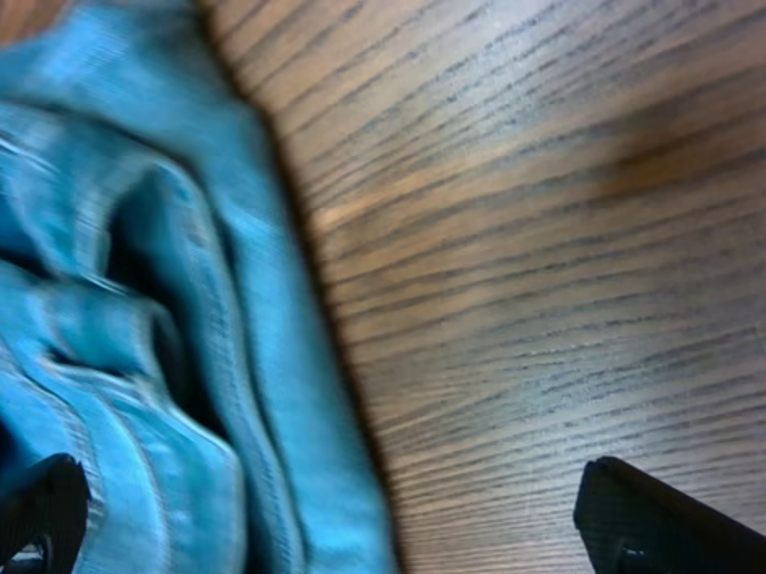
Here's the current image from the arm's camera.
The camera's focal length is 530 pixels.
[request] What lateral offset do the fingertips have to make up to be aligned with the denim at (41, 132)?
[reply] For the denim at (41, 132): 9 cm to the left.
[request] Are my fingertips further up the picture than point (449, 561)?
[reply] Yes.
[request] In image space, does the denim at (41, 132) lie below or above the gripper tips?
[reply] The denim at (41, 132) appears above the gripper tips in the picture.
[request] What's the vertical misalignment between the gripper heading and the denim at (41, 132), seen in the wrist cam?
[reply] It's 5 cm up.
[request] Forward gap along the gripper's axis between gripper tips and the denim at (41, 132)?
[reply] Roughly 10 cm ahead of the tips.
